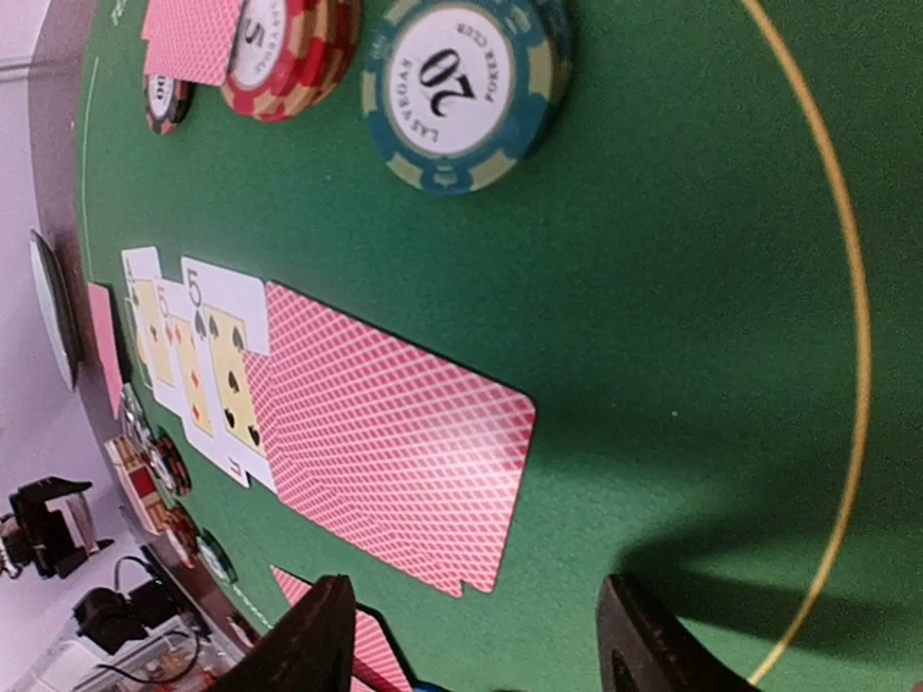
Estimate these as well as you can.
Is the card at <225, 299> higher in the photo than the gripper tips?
Yes.
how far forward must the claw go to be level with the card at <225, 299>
The card at <225, 299> is 83 mm ahead.
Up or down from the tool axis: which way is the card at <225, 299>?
Shift up.
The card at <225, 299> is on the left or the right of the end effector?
Left, that's it.
